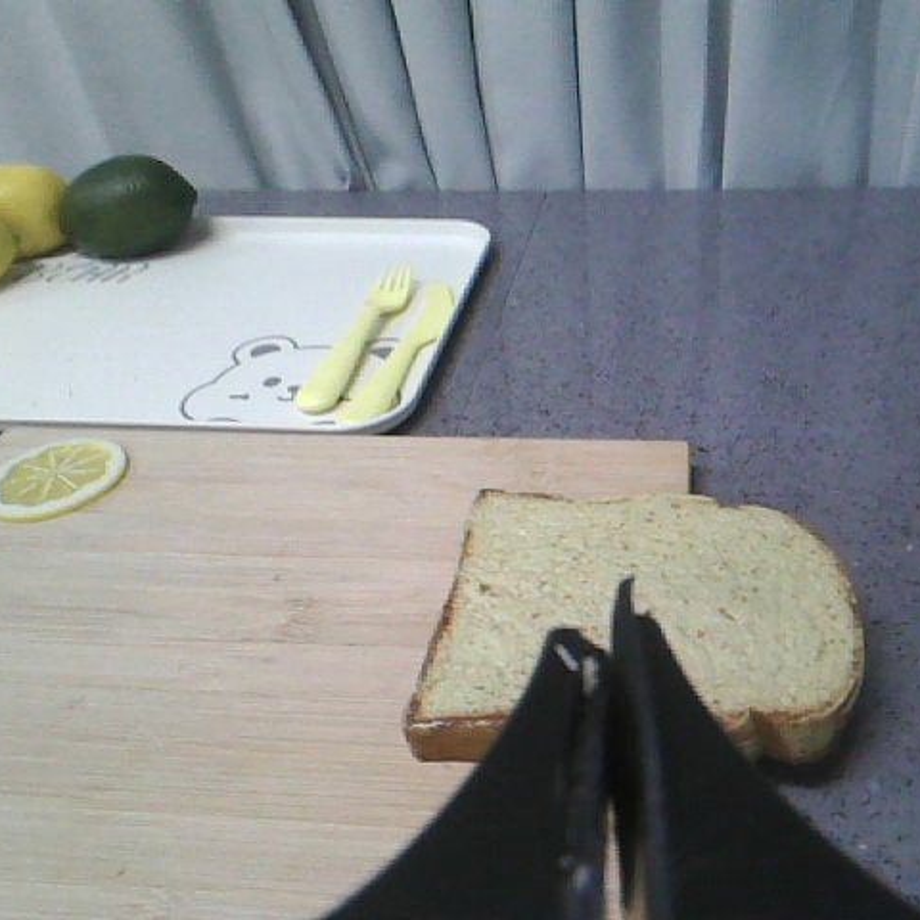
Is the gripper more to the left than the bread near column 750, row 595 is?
yes

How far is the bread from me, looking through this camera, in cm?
approx. 32.7 cm

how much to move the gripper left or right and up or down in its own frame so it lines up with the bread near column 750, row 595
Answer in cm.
right 5.2 cm; down 9.5 cm

